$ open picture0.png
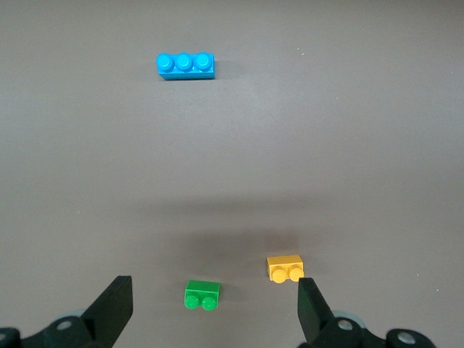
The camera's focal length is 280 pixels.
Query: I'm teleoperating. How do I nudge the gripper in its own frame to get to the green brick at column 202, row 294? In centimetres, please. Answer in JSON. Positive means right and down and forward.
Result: {"right_cm": -4.9, "down_cm": 18.5, "forward_cm": 33.8}
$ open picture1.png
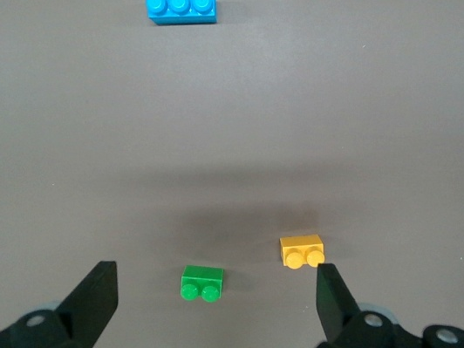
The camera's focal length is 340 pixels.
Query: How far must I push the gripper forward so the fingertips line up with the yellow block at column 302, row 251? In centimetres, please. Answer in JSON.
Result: {"result_cm": 33.5}
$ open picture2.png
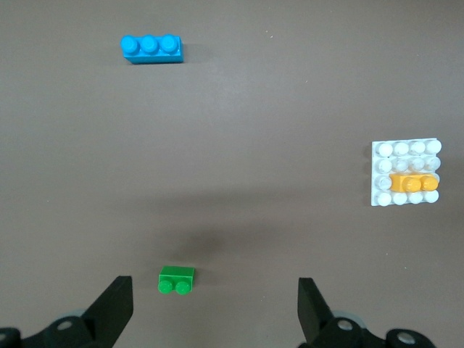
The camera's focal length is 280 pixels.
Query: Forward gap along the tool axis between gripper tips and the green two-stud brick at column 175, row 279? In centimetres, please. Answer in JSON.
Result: {"result_cm": 34.4}
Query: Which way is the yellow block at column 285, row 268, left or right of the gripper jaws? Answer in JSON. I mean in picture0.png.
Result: {"result": "right"}
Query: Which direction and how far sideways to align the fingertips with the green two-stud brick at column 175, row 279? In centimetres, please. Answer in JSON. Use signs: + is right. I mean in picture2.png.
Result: {"right_cm": -9.9}
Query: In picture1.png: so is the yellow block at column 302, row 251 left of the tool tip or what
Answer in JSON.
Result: {"result": false}
